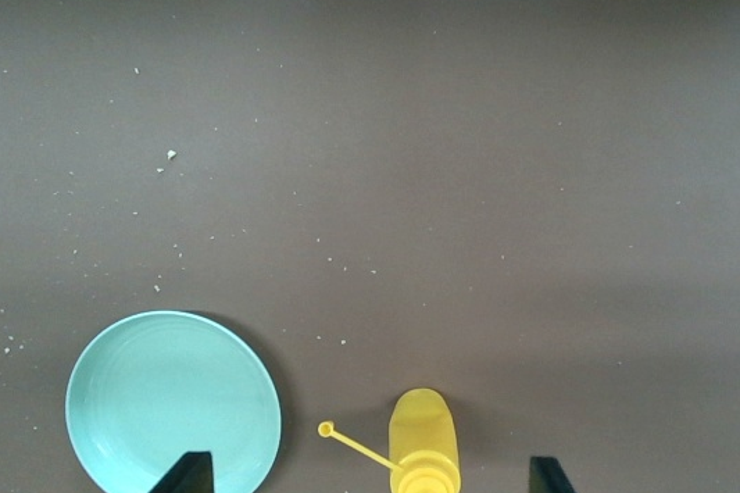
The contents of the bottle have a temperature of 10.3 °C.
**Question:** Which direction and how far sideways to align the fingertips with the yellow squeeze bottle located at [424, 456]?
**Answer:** The lateral shift required before the jaws line up with the yellow squeeze bottle located at [424, 456] is 0.8in to the right.

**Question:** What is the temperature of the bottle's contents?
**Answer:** The bottle's contents are at 10.3 °C.

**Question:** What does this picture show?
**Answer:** It shows a light turquoise plate and a yellow squeeze bottle on a grey-brown surface scattered with small pale crumbs, with dark gripper tips at the bottom edge.

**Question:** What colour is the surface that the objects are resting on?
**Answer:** Greyish brown

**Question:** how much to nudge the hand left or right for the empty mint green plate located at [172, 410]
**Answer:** I need to move sideways to line up with the empty mint green plate located at [172, 410], and the move is 8.3in to the left.

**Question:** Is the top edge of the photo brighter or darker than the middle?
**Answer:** Darker

